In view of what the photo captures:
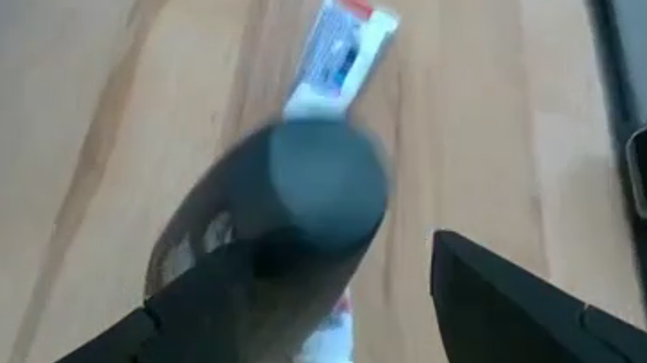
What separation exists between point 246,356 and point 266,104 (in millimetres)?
151

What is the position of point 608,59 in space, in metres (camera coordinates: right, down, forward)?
(0.150, -0.065, 0.310)

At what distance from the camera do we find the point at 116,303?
0.183 metres

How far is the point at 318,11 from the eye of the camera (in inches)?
10.34

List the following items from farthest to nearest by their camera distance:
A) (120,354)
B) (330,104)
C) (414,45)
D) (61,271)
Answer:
(414,45) > (330,104) > (61,271) > (120,354)

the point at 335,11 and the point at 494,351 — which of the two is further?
the point at 335,11

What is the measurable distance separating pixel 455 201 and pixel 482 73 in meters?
0.073

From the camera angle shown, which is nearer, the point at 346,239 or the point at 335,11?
the point at 346,239

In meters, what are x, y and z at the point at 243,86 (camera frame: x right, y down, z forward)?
(-0.033, -0.039, 0.233)

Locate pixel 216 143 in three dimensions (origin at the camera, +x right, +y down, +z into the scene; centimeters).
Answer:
(-4.1, -1.5, 21.8)

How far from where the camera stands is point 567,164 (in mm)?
269

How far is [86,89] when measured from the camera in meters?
0.210

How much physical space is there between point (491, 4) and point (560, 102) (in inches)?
2.47

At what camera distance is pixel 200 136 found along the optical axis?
0.217 metres

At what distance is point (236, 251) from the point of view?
95mm

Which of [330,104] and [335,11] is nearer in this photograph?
[330,104]

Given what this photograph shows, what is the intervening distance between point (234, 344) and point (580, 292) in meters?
0.196

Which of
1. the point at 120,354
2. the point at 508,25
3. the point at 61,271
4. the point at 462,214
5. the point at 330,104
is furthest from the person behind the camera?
the point at 508,25

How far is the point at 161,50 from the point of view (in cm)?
22.8

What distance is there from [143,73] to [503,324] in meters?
0.181

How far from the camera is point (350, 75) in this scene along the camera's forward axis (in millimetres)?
234

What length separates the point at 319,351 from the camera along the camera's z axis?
177mm

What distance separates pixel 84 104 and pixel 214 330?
0.531ft
